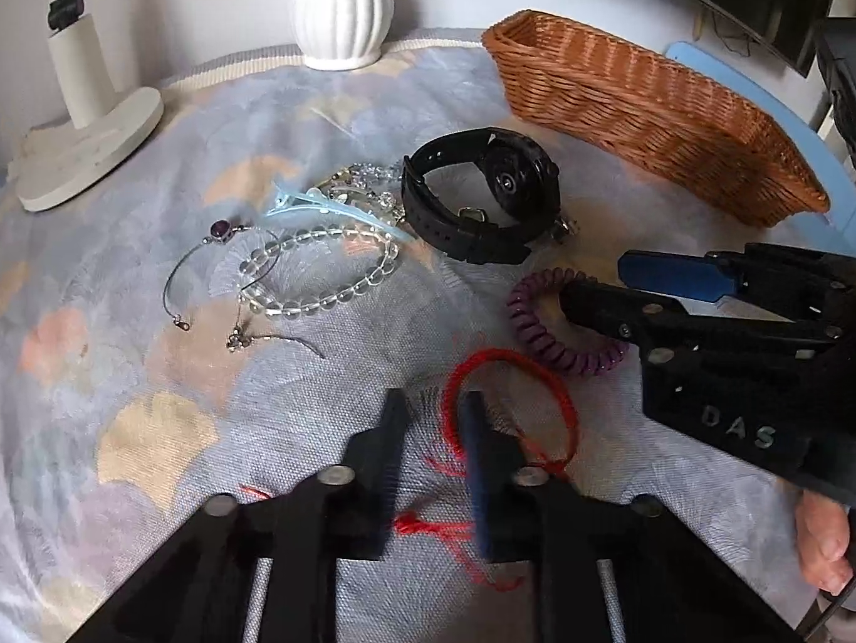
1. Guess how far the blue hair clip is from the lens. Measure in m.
0.180
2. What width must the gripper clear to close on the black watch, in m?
0.072
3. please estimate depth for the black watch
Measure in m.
0.154
